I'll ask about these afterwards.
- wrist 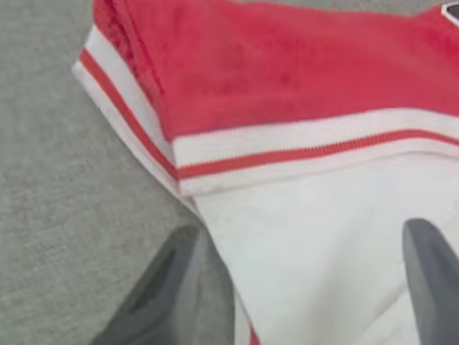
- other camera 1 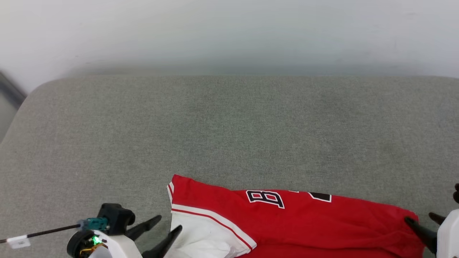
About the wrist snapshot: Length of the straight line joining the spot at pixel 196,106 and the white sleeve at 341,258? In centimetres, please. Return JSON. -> {"result_cm": 6.6}
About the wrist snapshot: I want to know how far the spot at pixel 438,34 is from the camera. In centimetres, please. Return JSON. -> {"result_cm": 20.7}
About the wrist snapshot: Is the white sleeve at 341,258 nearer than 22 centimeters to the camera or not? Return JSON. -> {"result": true}
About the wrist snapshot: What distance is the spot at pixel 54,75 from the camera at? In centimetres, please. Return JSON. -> {"result_cm": 19.2}
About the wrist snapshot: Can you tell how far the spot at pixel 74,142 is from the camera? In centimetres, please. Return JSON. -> {"result_cm": 18.2}
